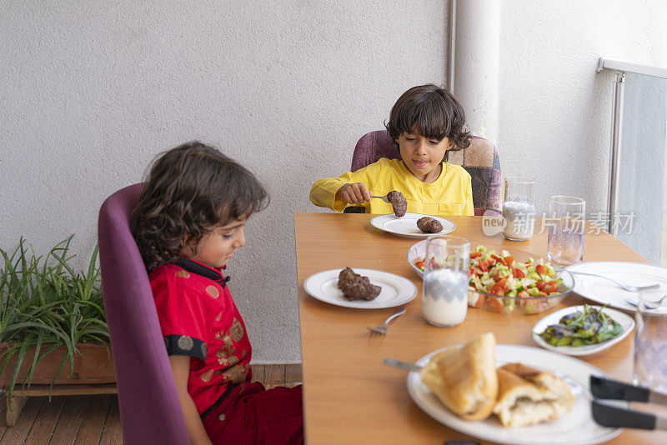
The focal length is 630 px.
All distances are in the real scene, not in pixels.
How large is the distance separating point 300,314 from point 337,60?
67.9 inches

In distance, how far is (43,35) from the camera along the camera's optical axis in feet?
8.31

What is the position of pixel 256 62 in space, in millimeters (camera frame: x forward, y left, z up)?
(2645, 326, 675)

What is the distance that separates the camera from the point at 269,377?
2.80 m

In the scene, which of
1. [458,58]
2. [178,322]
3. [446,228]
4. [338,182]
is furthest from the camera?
[458,58]

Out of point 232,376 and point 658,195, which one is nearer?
point 232,376

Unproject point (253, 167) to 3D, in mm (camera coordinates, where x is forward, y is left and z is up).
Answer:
(2736, 348, 239)

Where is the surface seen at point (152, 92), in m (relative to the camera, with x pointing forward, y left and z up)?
(2.62, 0.76, 0.54)

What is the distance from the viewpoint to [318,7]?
104 inches

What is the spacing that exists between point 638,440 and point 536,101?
2.28 m

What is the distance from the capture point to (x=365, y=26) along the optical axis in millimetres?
2674

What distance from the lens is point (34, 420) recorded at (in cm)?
233

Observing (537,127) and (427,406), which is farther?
(537,127)

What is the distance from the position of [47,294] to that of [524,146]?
214cm

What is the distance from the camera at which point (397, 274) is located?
1.44m

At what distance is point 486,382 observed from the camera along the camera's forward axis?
0.79 metres

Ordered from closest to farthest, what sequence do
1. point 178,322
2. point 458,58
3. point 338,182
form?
point 178,322, point 338,182, point 458,58

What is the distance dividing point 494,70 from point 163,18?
1.42m

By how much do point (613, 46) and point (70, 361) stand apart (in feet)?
8.61

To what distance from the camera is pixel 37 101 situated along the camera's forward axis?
258 centimetres

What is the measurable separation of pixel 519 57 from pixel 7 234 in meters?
2.37

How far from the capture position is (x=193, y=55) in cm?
261

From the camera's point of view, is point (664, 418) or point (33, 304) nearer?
point (664, 418)
